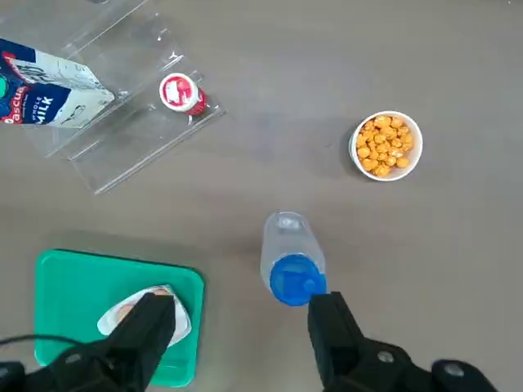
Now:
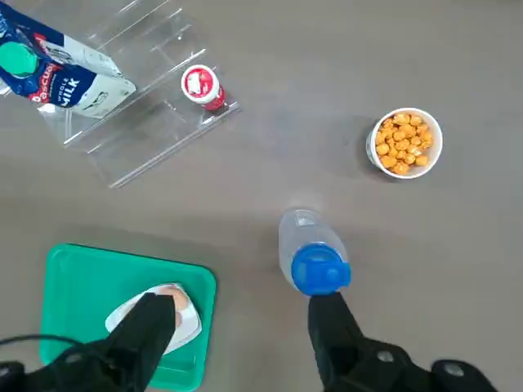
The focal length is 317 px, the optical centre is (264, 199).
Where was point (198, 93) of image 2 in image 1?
[176, 102]
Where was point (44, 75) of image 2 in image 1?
[15, 97]
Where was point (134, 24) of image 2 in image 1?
[111, 27]
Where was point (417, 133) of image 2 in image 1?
[397, 135]
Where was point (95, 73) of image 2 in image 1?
[69, 89]
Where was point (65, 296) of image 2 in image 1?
[57, 300]
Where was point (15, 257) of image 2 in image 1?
[4, 263]
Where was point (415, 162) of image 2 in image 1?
[396, 164]
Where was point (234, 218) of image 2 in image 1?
[220, 221]
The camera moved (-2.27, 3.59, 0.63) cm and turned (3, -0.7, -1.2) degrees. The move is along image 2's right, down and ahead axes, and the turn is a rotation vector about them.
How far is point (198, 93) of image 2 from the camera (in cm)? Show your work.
Match in image 1: (176, 102)
Lens distortion: small
With the camera's turn undone = (176, 102) rotated by (-3, 0.7, 1.2) degrees = (183, 118)
Disparity in y = 118 - 93 = 25 px
Pixels from centre = 118 - 199 = -81 px
Depth = (focal length · move down - pixels from centre · move ahead) / disparity = (317 · 3.59 - (-81) · 0.63) / 25 = (1138.03 - (-51.03)) / 25 = 1189.06 / 25 = 47.6 cm
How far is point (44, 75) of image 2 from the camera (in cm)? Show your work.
Match in image 1: (15, 97)
Lens distortion: small
With the camera's turn undone = (15, 97) rotated by (-3, 0.7, 1.2) degrees = (27, 111)
Disparity in y = 111 - 75 = 36 px
Pixels from centre = 111 - 199 = -88 px
Depth = (focal length · move down - pixels from centre · move ahead) / disparity = (317 · 3.59 - (-88) · 0.63) / 36 = (1138.03 - (-55.44)) / 36 = 1193.47 / 36 = 33.2 cm
